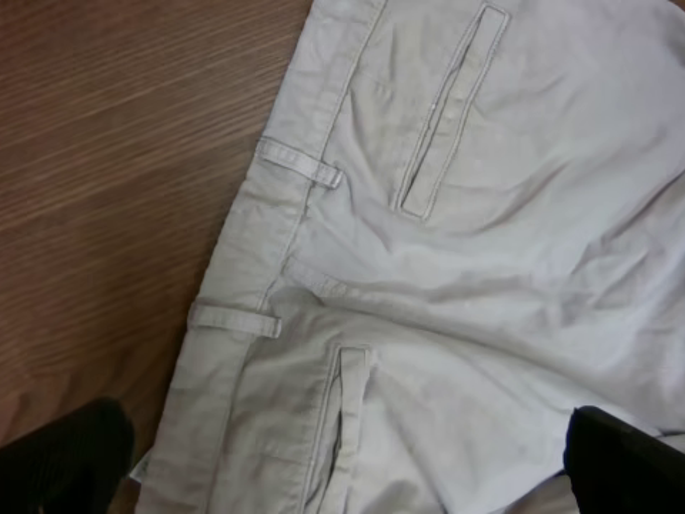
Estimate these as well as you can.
Determine whether the waistband at pixel x=269, y=236 is located at a distance greater than 17 cm from the camera.
1. Yes
2. No
Answer:
1.
Determine whether the welt pocket at pixel x=447, y=114 is located at a distance greater than 50 cm from the camera.
1. Yes
2. No
Answer:
2.
Determine whether the spot at x=410, y=116 is located at a distance greater than 20 cm from the camera.
1. Yes
2. No
Answer:
1.
Determine whether the spot at x=154, y=134 is located at a distance greater than 70 cm from the camera.
1. No
2. Yes
Answer:
1.
Determine whether the spot at x=437, y=479 is located at a distance greater than 43 cm from the camera.
1. Yes
2. No
Answer:
2.
Determine whether the spot at x=338, y=170 is located at a distance greater than 20 cm from the camera.
1. No
2. Yes
Answer:
2.
depth of the spot at x=441, y=233
1. 14.4 cm
2. 30.7 cm
Answer:
2.
How far is the spot at x=386, y=481 from where the picture was taken?
1. 15.2 cm
2. 31.1 cm
3. 21.7 cm
4. 44.4 cm
Answer:
2.
